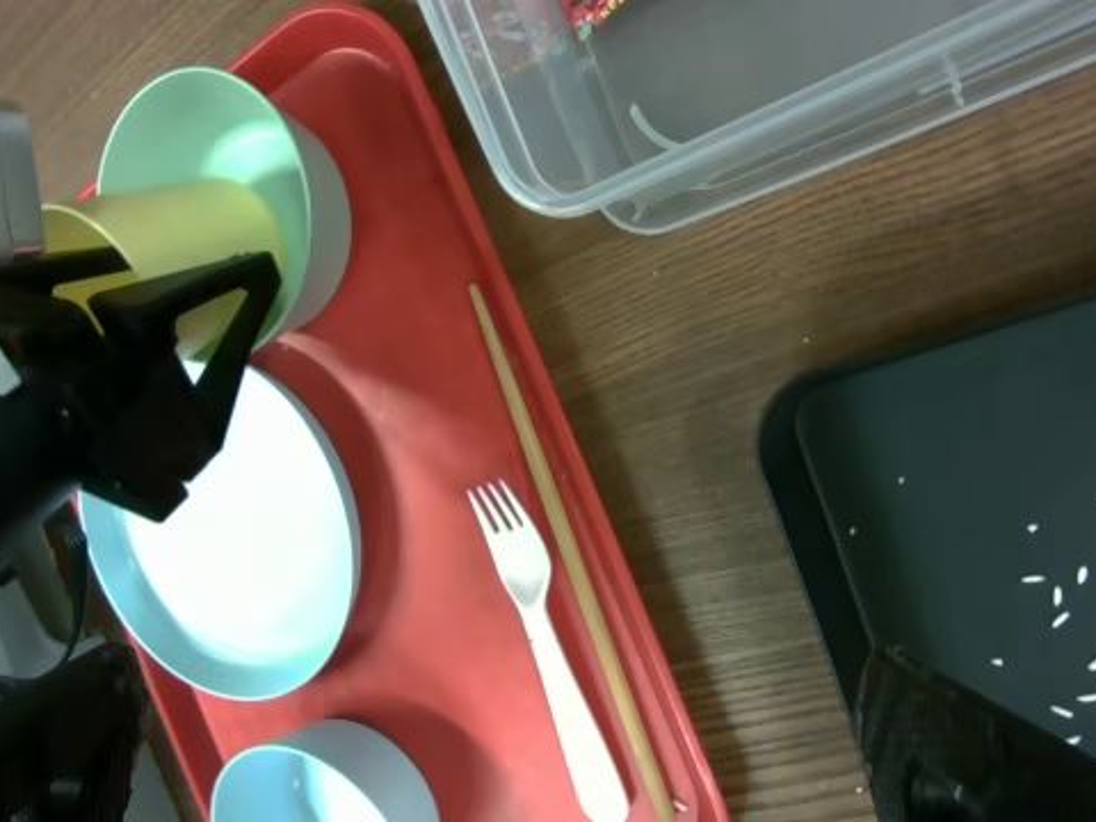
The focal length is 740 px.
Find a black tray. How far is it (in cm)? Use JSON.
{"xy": [955, 441], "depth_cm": 24.4}
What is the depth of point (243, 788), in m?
0.36
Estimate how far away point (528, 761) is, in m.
0.33
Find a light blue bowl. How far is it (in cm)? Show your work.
Pixel: (361, 786)
Endpoints: (224, 770), (416, 770)
Span in pixels = 416 - 224 = 192 px
True span ≈ 9.4 cm
Distance from the camera = focal length × true span / span in pixels = 740 × 9.4 / 192 = 36.2 cm
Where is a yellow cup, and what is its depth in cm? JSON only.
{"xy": [179, 227], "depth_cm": 27.7}
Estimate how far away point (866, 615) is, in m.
0.27
